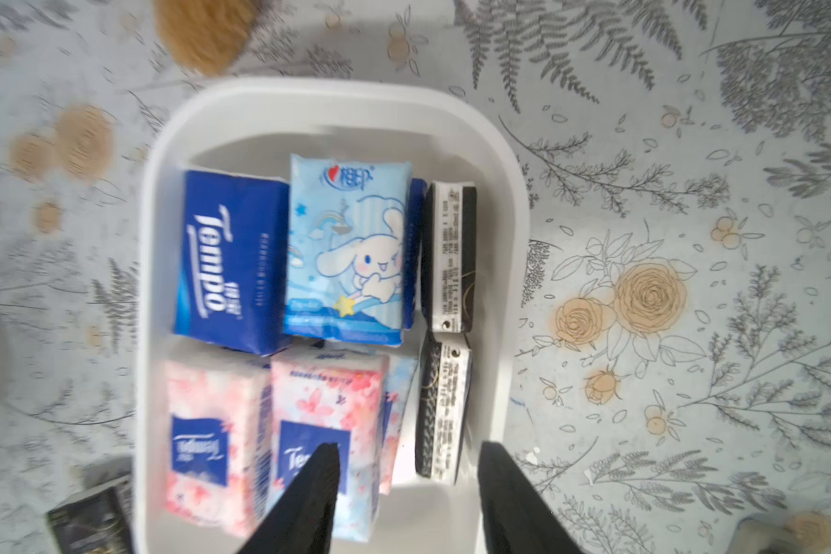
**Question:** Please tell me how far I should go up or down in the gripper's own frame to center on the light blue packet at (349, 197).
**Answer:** up 5.9 cm

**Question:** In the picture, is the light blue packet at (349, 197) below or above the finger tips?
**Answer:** above

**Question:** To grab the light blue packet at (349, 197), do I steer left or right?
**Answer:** left

